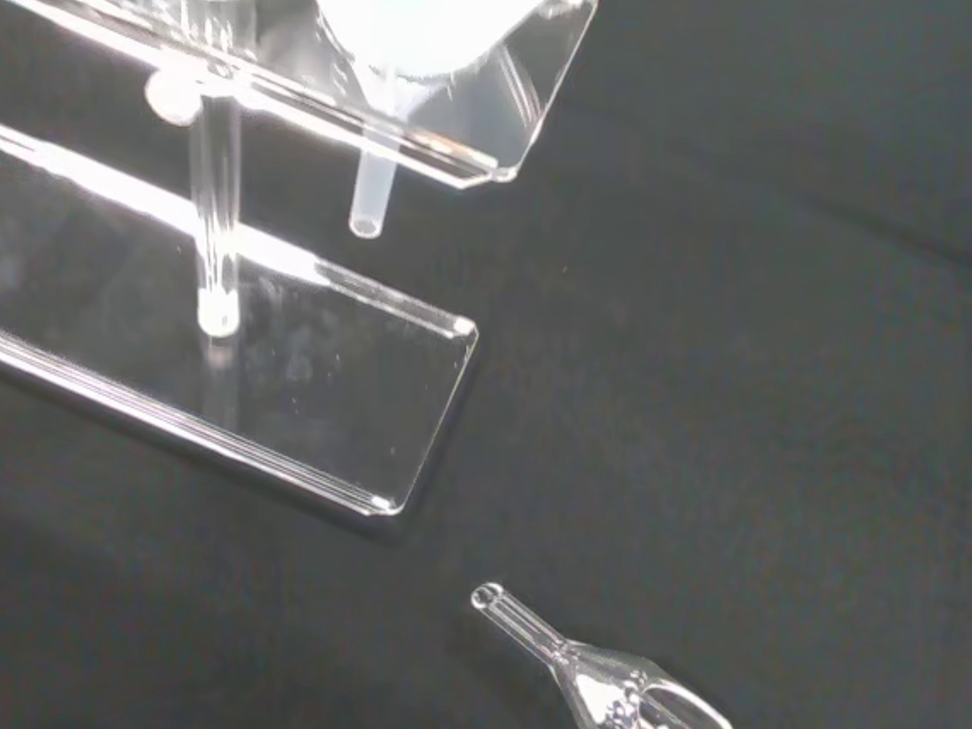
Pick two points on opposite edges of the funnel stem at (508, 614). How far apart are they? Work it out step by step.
Actual size ≈ 3.8 cm
Endpoints: (478, 589), (561, 657)
Size in pixels = √((561 - 478)² + (657 - 589)²) = 107 px
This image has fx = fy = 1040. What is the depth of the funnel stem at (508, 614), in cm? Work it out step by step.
Distance from the camera = focal length × actual size / size in pixels = 1040 × 3.8 / 107 = 36.9 cm
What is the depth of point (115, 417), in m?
0.402
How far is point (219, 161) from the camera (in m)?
0.338
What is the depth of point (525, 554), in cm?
40.0
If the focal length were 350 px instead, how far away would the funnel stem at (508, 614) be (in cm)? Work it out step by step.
Distance from the camera = focal length × actual size / size in pixels = 350 × 3.8 / 107 = 12.4 cm
